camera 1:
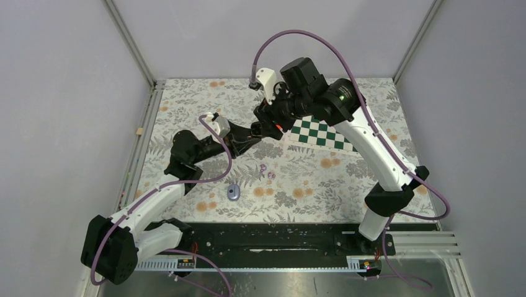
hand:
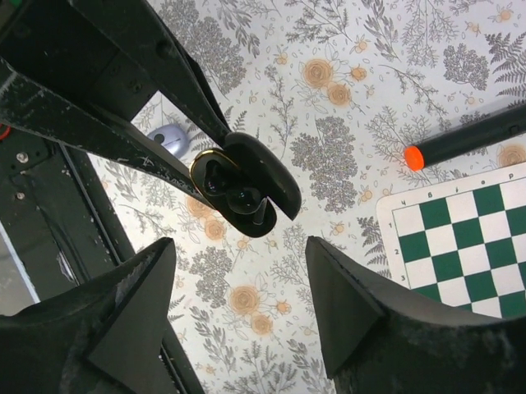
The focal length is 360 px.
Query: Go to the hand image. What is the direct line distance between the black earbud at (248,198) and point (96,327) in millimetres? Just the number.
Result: 110
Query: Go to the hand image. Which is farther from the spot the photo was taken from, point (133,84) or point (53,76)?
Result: point (133,84)
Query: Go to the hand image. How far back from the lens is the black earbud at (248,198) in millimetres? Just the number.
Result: 173
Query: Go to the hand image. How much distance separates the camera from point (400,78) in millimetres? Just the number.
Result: 493
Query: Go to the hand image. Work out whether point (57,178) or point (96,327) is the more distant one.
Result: point (57,178)
